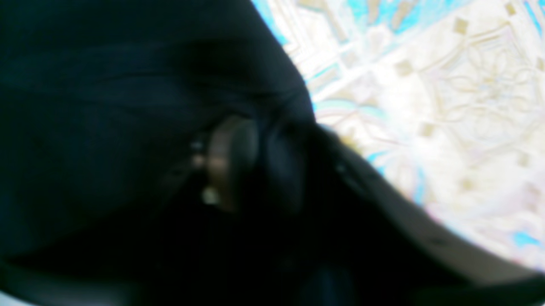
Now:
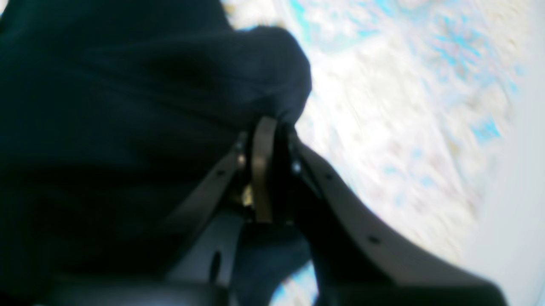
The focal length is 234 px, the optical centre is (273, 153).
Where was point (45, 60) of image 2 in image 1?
out of view
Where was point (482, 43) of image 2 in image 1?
out of view
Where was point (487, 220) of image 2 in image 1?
out of view
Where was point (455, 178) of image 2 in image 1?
out of view
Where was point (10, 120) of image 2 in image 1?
out of view
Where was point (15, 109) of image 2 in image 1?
out of view
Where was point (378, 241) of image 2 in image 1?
on the gripper
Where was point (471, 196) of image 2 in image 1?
out of view
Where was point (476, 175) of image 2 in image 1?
out of view
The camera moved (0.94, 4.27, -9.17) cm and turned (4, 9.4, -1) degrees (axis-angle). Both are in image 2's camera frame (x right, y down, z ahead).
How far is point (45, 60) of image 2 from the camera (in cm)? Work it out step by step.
Match in image 1: out of view, so can't triangulate
Depth ≈ 17.1 cm
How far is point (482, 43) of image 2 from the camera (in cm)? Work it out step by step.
Match in image 1: out of view, so can't triangulate
Depth ≈ 23.9 cm
